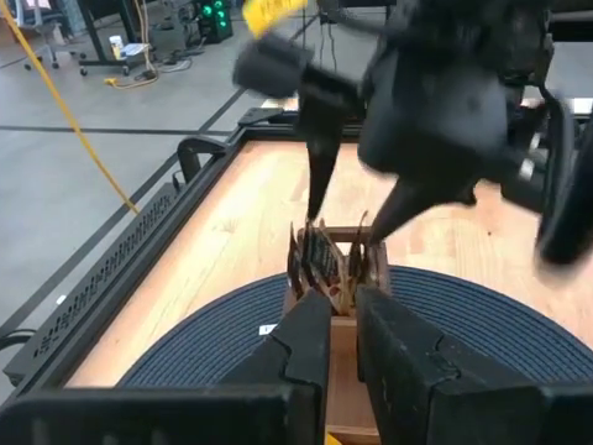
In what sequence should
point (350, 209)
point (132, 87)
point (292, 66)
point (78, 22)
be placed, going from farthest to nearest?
point (78, 22) → point (132, 87) → point (350, 209) → point (292, 66)

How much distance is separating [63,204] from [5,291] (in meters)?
0.633

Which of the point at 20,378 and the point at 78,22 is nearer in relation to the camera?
the point at 20,378

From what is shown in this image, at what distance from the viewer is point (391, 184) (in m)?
0.489

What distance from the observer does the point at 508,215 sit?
0.420 metres

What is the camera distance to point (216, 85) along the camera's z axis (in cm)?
343.6

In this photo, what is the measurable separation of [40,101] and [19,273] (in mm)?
2458

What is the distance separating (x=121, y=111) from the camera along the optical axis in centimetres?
317.5

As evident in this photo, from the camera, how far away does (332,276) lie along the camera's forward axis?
289mm

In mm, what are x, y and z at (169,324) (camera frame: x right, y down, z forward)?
(-111, 90, 352)

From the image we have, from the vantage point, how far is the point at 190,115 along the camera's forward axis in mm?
2968

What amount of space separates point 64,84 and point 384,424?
4627 mm

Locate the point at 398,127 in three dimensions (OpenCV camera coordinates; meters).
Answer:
(0.038, -0.035, 0.149)

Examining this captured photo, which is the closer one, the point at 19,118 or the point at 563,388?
the point at 563,388

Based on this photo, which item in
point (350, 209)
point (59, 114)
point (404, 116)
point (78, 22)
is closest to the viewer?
point (404, 116)

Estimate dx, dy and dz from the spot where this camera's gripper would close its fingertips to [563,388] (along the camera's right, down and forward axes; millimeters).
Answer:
(12, -6, -75)

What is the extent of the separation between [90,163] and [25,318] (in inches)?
49.11

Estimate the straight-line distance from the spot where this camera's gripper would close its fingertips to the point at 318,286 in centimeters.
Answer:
17.3

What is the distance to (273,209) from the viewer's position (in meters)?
0.474

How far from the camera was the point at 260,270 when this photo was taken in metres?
0.395

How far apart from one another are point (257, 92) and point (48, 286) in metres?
1.811

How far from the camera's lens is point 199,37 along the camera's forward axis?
4407mm

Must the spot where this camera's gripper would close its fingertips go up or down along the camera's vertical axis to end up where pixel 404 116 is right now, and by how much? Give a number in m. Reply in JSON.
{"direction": "up", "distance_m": 0.059}

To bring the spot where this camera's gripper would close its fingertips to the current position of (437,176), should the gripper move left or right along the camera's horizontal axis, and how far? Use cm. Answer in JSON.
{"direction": "right", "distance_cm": 4.5}

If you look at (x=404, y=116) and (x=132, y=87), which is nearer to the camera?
(x=404, y=116)

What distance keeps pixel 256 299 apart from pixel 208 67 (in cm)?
394.5

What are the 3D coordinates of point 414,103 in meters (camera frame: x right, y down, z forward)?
(0.044, -0.044, 0.147)
